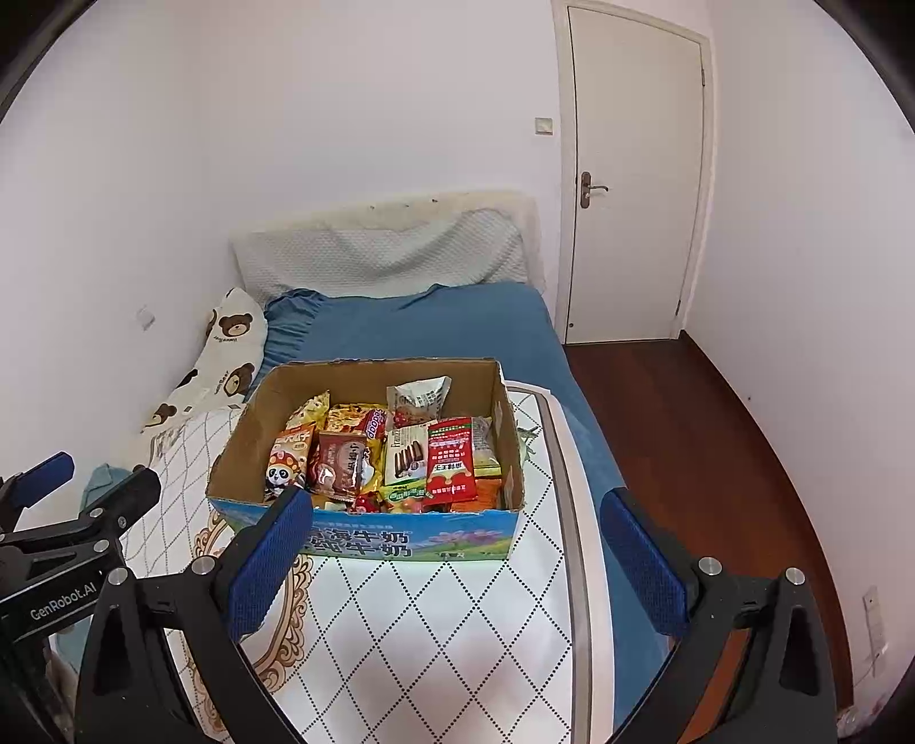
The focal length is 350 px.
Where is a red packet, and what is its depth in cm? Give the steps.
Pixel: (451, 458)
Edge pixels: (426, 464), (473, 462)
Size in the image = √((473 - 426)² + (464 - 462)²) = 47 px
Real size ≈ 5.8 cm
Distance = focal length · real size / size in the image = 350 · 5.8 / 47 = 43.2 cm
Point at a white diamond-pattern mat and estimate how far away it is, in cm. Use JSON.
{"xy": [457, 617], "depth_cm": 32.3}
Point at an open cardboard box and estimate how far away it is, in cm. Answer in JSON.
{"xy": [240, 434], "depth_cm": 40.0}
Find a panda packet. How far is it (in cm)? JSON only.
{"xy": [285, 460], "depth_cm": 44.5}
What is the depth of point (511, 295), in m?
1.596
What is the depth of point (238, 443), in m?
0.394
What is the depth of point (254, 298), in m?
1.638
